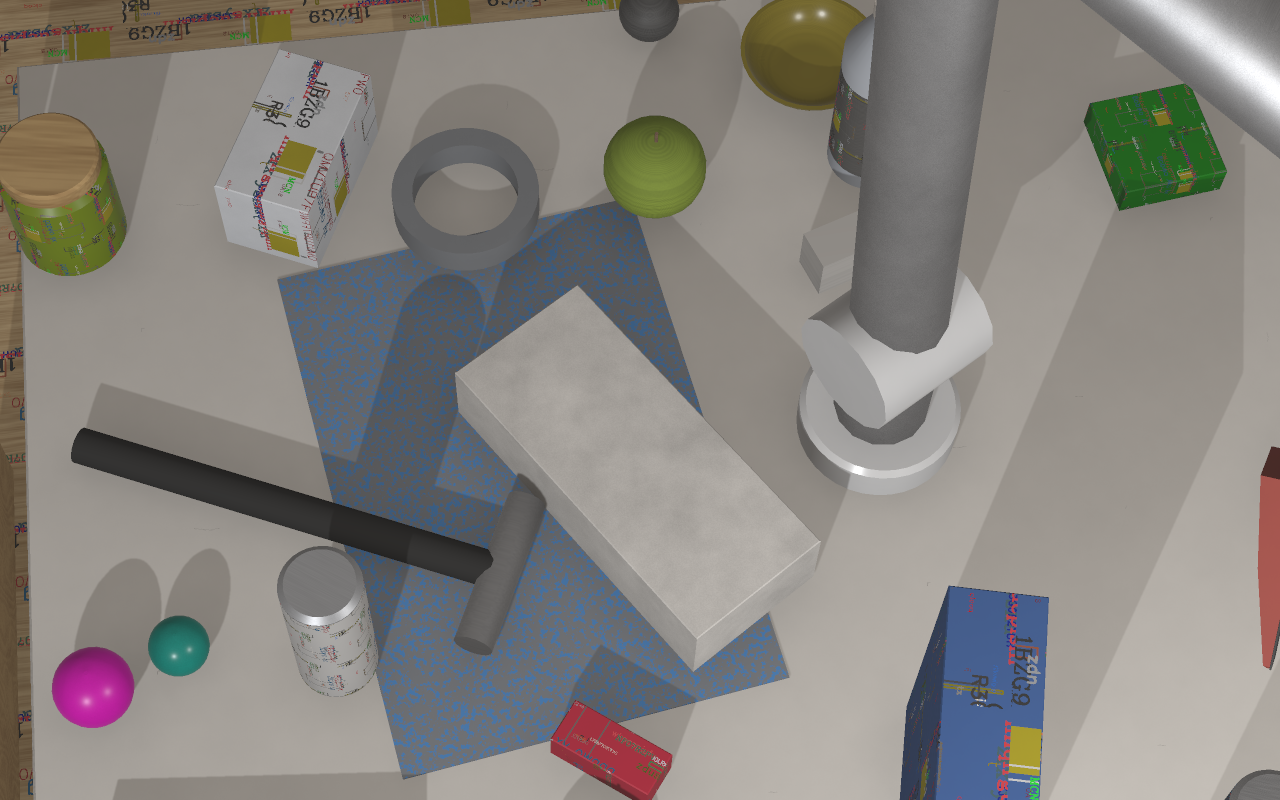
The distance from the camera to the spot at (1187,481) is 1.7 m.
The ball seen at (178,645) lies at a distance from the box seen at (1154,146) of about 0.8 m.
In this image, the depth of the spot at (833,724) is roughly 1.6 m.
